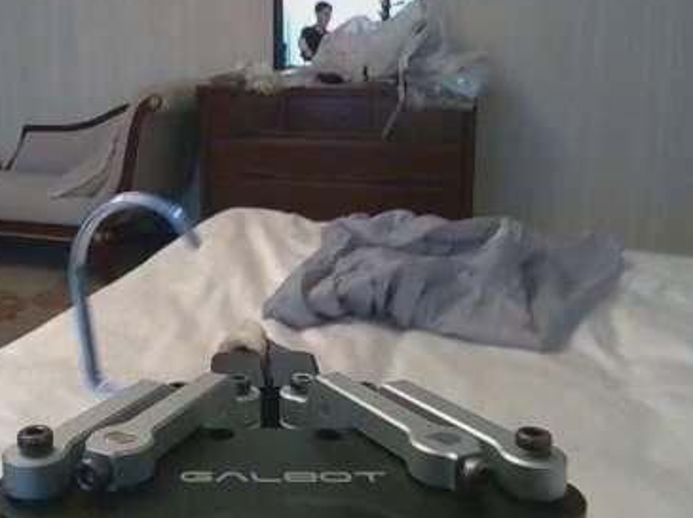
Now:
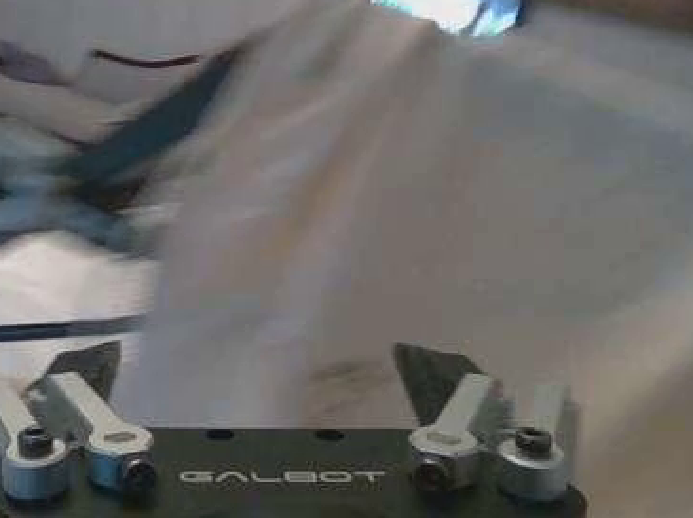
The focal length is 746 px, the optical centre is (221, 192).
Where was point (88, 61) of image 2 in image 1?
[20, 138]
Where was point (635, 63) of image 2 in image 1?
out of view
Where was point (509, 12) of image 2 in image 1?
out of view
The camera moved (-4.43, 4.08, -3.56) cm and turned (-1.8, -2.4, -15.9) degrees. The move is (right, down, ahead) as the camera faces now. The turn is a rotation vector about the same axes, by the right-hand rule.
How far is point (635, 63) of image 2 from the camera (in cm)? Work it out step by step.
Same point in image 1: out of view, so can't triangulate
Depth ≈ 314.3 cm
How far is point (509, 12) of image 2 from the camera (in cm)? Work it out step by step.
Same point in image 1: out of view, so can't triangulate
Depth ≈ 328.7 cm
